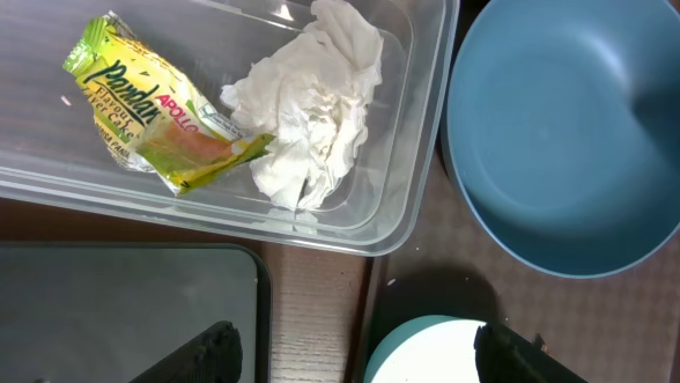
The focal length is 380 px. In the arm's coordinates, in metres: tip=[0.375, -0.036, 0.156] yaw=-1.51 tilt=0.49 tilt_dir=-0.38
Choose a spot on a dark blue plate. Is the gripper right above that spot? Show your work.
Dark blue plate: at (578, 98)
Going straight down, the gripper lands at: (300, 254)
Error right in the image ≈ 0.215 m
Error up in the image ≈ 0.120 m
Image right, in the arm's axes = (cos(yaw), sin(yaw)) = (cos(-1.51), sin(-1.51)) = (0.061, -0.998)
Image up, in the arm's axes = (-sin(yaw), cos(yaw)) = (0.998, 0.061)
Move = error right * image right + error up * image up = 0.215 * (0.061, -0.998) + 0.120 * (0.998, 0.061) = (0.133, -0.207) m
New position = tip + move = (0.375, -0.036) + (0.133, -0.207) = (0.508, -0.243) m
Length of the move = sqrt(0.133^2 + (-0.207)^2) = 0.246 m
Lined up (within 0.02 m)? 0.246 >= 0.02, so no
